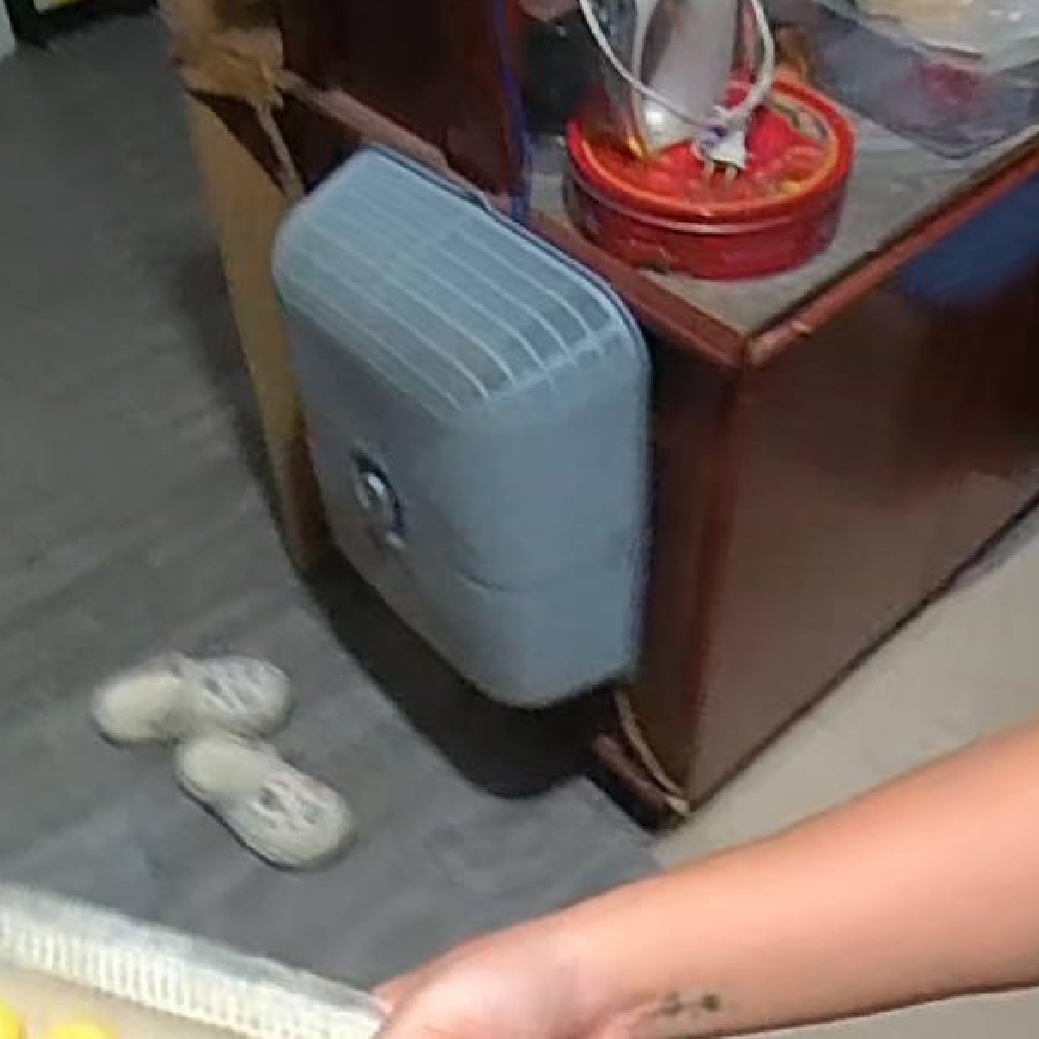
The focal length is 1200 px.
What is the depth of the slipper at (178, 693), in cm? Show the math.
Edges: (90, 702), (292, 693)
True size parallel to the image plane ~ 27.2 cm
Apparent size = sqrt((292 - 90)**2 + (702 - 693)**2) = 202 px
Distance = focal length * true size / apparent size = 1200 * 27.2 / 202 = 161.6 cm
